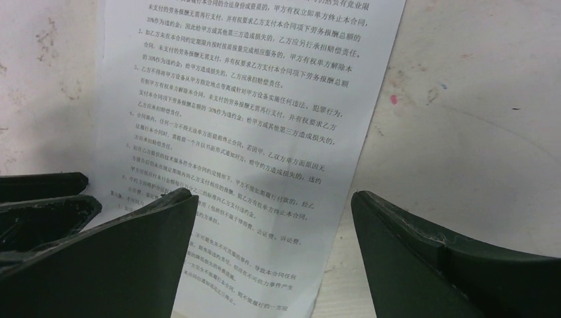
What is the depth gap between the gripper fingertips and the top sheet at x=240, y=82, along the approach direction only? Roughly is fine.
I'd say 8 centimetres.
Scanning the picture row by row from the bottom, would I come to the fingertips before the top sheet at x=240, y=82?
Yes.
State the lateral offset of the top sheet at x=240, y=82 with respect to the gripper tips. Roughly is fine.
Something like 2 centimetres to the left.
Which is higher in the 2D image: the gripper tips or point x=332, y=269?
The gripper tips are higher in the 2D image.
